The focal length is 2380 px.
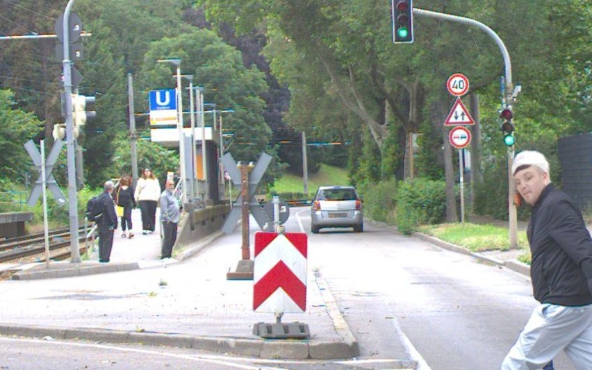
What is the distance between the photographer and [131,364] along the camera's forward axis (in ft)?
67.0

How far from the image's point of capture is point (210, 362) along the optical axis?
20638 mm

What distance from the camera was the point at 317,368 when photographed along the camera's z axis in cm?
2018

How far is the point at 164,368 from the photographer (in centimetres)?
1982

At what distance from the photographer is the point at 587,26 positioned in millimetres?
77305

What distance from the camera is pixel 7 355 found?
2144cm

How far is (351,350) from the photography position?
2127cm

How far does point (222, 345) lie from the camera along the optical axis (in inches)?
868
